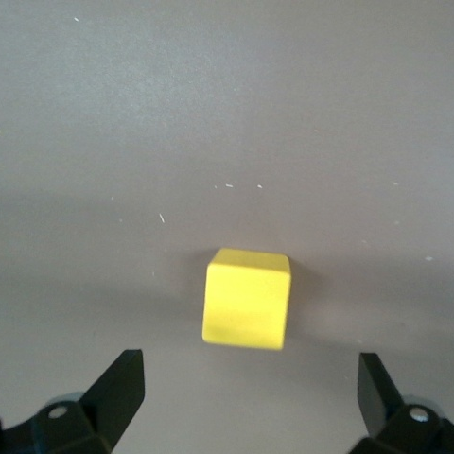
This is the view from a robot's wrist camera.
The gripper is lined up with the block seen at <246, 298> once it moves 8 mm left and 10 mm up.
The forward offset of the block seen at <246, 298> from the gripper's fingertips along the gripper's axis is 60 mm.
